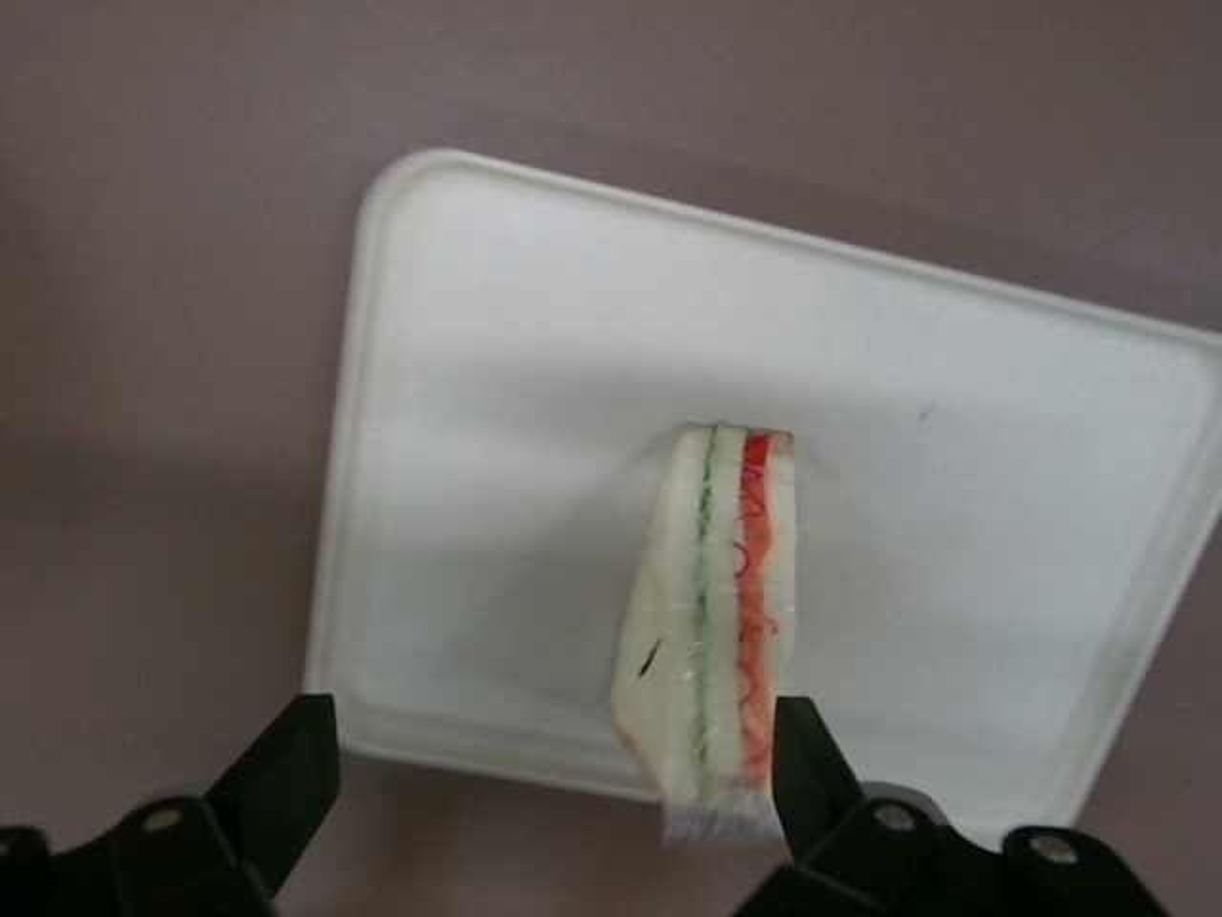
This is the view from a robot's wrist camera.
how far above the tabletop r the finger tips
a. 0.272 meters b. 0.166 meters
b
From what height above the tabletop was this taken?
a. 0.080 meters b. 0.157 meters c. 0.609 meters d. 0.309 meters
d
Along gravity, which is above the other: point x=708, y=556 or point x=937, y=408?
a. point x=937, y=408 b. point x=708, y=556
b
